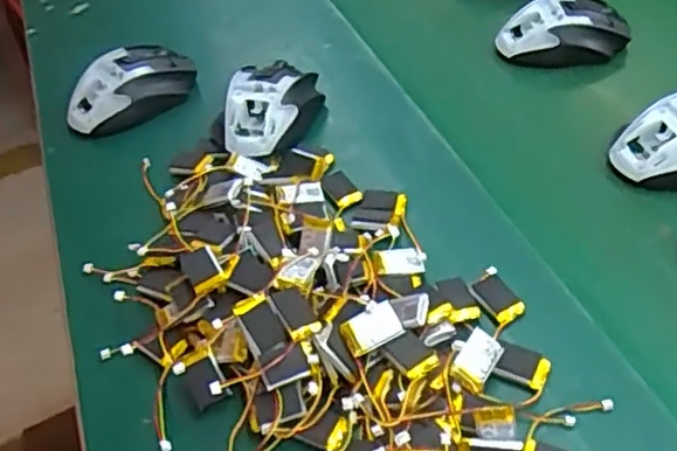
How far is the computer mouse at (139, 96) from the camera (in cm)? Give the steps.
Edges: (66, 119), (193, 62)
Physical size ~ 12.2 cm
Size in pixels = sqrt((193 - 66)**2 + (119 - 62)**2) = 139 px
Focal length ~ 710 px
Distance = focal length * physical size / size in pixels = 710 * 12.2 / 139 = 62.3 cm
